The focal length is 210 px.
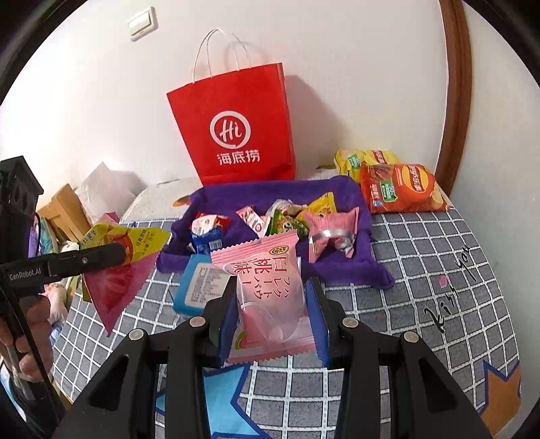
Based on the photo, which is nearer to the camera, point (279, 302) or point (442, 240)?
point (279, 302)

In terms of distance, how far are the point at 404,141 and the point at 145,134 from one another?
75.3 cm

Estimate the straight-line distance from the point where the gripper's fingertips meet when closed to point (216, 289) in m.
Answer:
0.14

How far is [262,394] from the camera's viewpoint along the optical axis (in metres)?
0.18

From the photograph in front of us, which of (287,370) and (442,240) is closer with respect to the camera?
(287,370)

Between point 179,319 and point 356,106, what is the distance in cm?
58.0

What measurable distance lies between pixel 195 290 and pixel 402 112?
60.7 cm

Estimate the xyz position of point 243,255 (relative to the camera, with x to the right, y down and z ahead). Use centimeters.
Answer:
(-1.7, 1.4, 11.5)

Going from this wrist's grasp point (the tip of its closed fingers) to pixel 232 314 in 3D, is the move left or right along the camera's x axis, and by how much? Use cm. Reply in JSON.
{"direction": "left", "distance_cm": 2.1}

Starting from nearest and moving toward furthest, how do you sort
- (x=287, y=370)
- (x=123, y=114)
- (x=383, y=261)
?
(x=287, y=370) → (x=383, y=261) → (x=123, y=114)

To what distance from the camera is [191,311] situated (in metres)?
0.22

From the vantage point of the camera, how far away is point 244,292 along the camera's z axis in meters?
0.10

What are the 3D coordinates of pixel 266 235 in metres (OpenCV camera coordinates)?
(-0.012, 0.008, 0.327)

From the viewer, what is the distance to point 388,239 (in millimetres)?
318

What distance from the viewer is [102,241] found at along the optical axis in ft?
0.44

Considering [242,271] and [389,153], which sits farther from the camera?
[389,153]

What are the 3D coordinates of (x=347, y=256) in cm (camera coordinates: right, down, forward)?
(11.2, 4.0, 30.2)

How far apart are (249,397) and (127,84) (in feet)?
2.43

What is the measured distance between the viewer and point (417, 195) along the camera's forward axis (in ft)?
1.09

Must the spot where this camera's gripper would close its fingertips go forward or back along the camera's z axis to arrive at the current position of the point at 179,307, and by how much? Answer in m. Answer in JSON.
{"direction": "forward", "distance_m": 0.099}

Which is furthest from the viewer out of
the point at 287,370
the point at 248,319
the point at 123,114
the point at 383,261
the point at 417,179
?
the point at 123,114

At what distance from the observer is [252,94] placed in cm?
31.8

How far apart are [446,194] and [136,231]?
0.77 metres

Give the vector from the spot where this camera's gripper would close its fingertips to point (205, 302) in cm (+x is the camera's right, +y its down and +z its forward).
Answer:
(-8.3, 5.0, 9.8)

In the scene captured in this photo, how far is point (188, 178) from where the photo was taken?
58.8 centimetres

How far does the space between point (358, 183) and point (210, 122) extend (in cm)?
33.5

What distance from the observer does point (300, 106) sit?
1.434 feet
